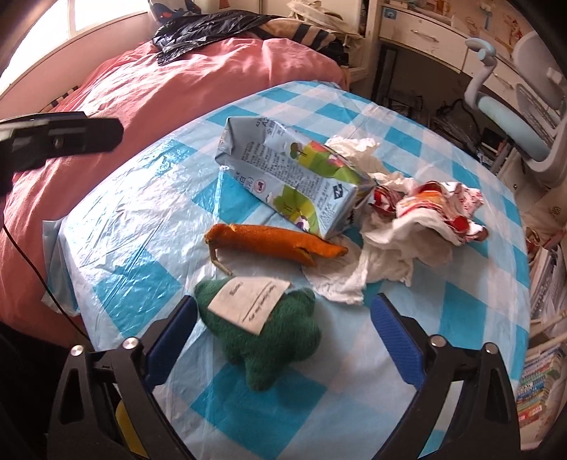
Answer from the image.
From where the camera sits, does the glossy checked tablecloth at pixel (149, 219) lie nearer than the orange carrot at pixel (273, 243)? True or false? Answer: false
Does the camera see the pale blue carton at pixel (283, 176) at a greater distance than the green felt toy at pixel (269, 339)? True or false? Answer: true
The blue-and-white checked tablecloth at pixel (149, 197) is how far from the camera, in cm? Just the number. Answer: 17.1
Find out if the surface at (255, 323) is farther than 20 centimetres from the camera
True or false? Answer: false
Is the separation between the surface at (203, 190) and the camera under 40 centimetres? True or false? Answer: true
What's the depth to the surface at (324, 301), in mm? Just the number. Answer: 127
